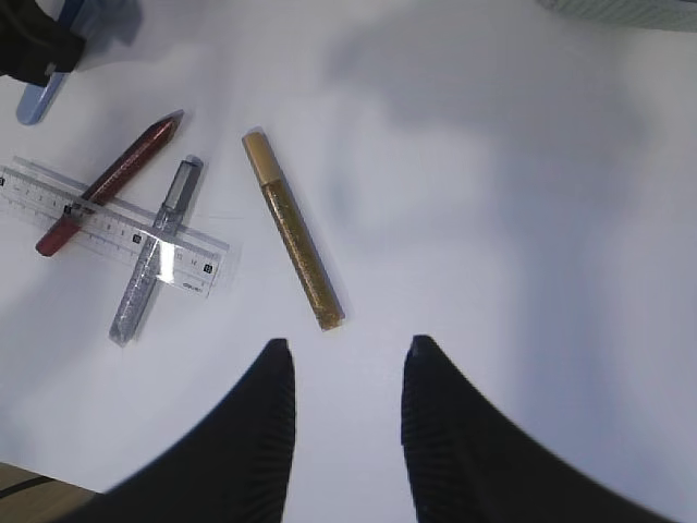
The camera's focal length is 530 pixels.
The along-axis distance from the fingertips to the gold glitter glue pen @ x=274, y=187 works out to 0.209 m.
Relative to the gripper, the gold glitter glue pen @ x=274, y=187 is on the left.
